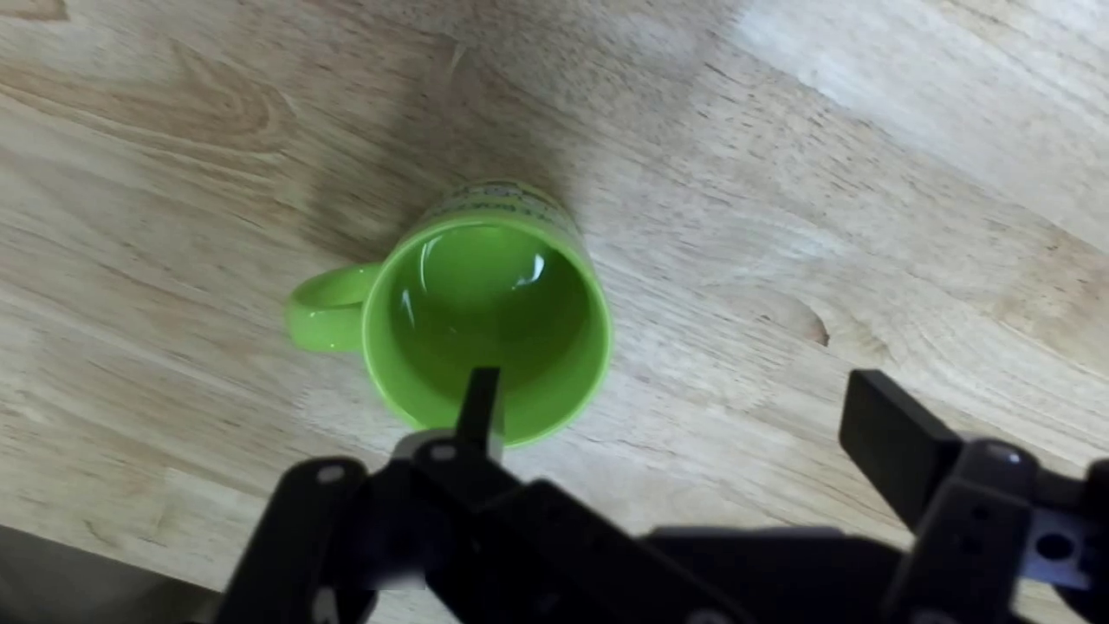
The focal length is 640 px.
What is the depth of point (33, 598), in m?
1.23
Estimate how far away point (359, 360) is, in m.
0.32
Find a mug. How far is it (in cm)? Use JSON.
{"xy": [485, 304], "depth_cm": 30.6}
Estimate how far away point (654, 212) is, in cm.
29.9
